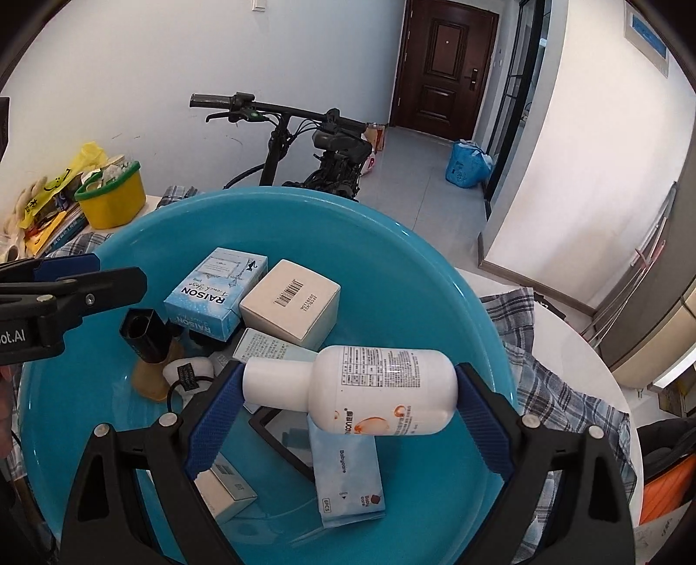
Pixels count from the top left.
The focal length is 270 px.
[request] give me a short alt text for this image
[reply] Gripper holding a bottle over a tub
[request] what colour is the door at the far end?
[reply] The door is dark brown.
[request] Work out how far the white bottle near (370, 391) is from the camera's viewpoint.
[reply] About 93 millimeters.
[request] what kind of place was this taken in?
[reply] It's indoors in a home, with a hallway leading to a front door.
